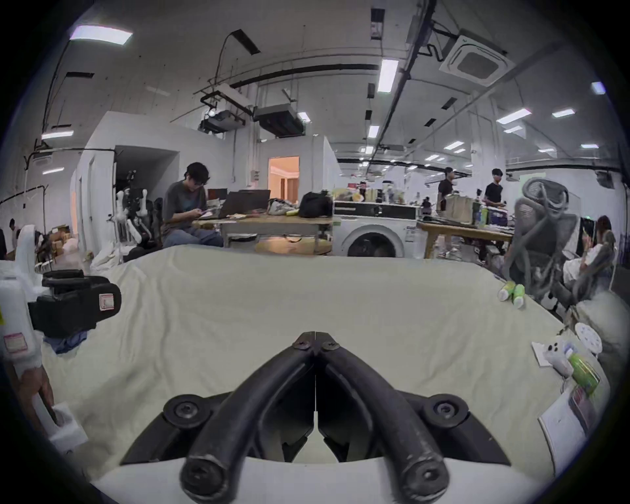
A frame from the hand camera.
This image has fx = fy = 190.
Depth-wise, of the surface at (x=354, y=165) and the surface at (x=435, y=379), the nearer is the surface at (x=435, y=379).
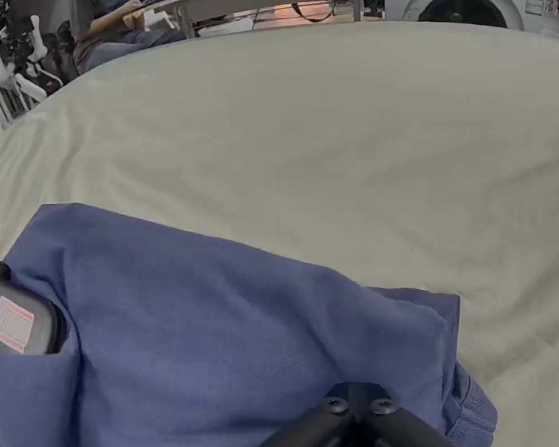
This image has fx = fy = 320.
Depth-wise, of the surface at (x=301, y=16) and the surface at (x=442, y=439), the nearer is the surface at (x=442, y=439).
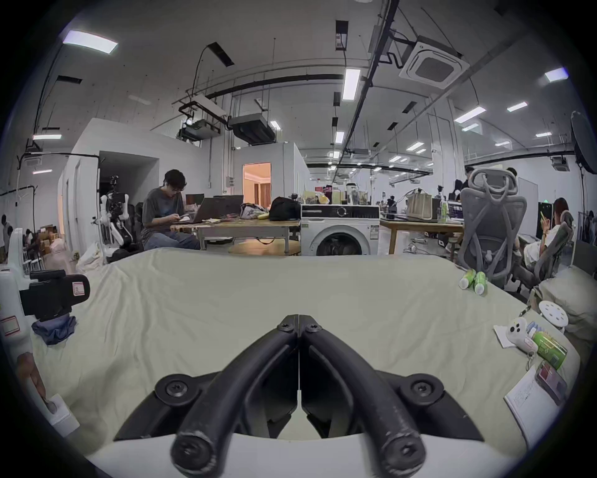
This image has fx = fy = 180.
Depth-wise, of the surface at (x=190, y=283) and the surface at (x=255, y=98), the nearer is the surface at (x=190, y=283).
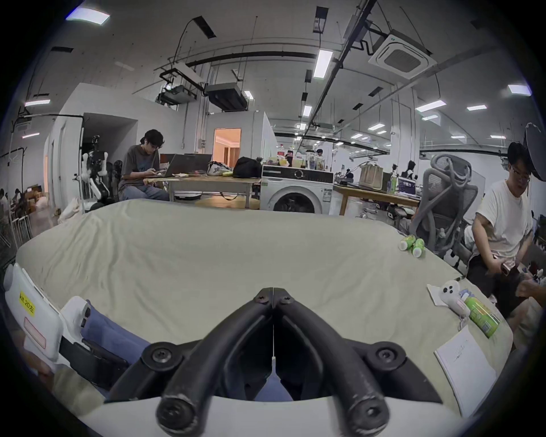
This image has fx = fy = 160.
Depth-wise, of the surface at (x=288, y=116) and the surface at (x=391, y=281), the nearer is the surface at (x=391, y=281).
